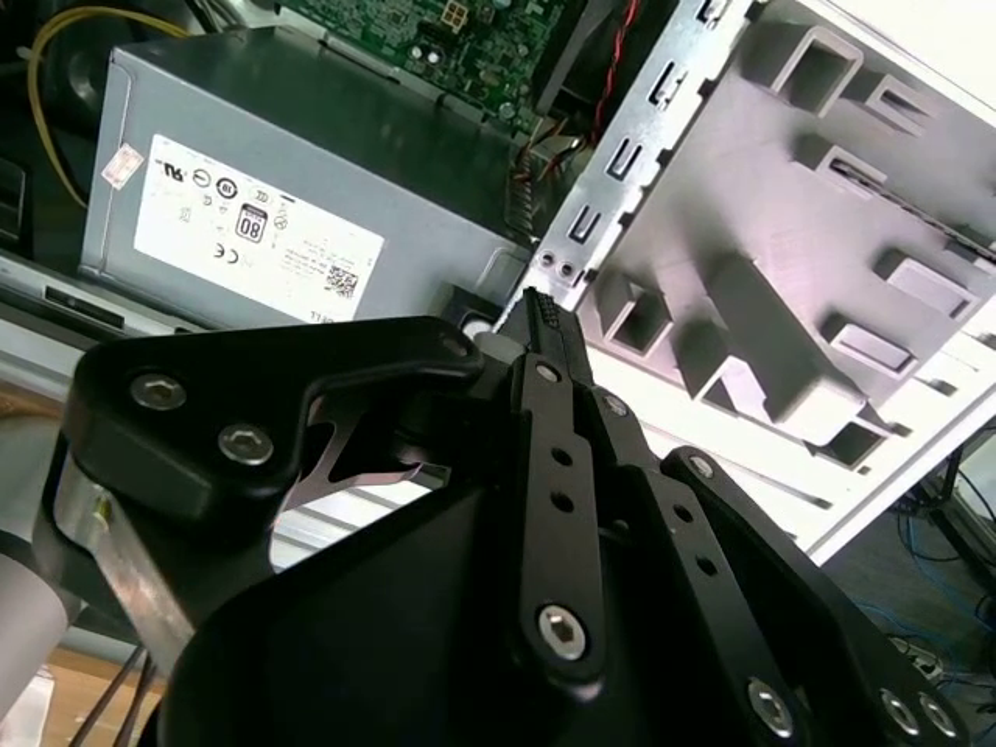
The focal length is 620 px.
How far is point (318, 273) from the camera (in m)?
0.213
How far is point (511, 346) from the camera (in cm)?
13.7
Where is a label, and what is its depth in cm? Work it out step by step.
Location: (220, 224)
Opposite edges: (144, 191), (364, 285)
Apparent size = √((364 − 144)² + (285 − 191)²) = 239 px
Actual size ≈ 7.7 cm
Distance from the camera = focal length × actual size ÷ apparent size = 620 × 7.7 ÷ 239 = 20.0 cm
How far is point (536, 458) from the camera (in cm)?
9.0
